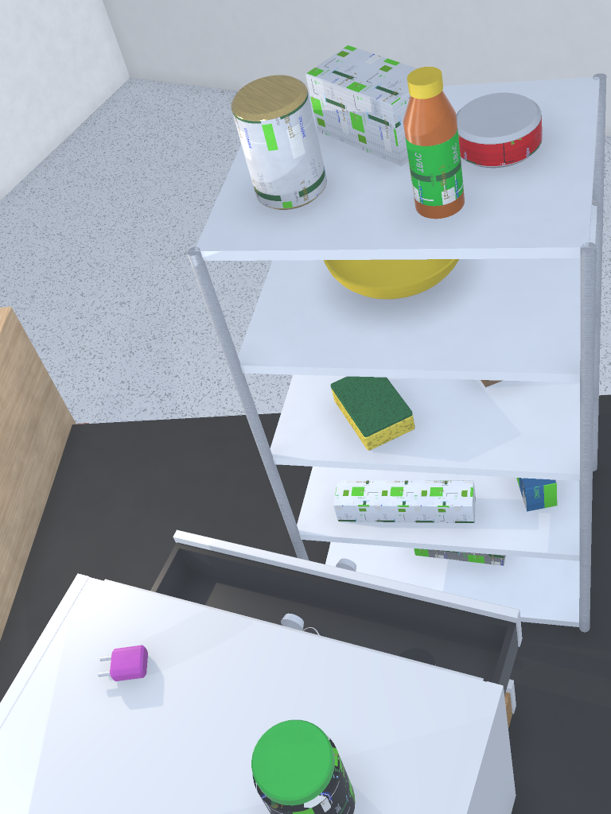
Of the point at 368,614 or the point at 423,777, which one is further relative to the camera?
the point at 368,614

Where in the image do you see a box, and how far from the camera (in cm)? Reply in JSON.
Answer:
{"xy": [405, 501], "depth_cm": 129.7}

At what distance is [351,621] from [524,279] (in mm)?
500

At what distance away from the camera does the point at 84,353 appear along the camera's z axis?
326.7cm

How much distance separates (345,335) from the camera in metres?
1.106

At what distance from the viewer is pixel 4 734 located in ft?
3.599

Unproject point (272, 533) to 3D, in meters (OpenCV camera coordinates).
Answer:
(-0.051, 0.198, 1.570)

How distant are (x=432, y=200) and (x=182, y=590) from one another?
27.68 inches

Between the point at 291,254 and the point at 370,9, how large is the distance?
2924 mm

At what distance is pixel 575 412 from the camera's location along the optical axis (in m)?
1.180

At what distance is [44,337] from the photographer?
11.032ft

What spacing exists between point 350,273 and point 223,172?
277.5 centimetres

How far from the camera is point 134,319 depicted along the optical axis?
3.333 meters

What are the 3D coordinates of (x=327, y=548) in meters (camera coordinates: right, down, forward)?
(0.033, 0.216, 1.531)

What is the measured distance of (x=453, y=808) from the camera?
0.950 m

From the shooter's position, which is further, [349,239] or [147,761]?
[147,761]

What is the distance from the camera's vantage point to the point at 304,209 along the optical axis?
100.2cm

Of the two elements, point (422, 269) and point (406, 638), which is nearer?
point (422, 269)
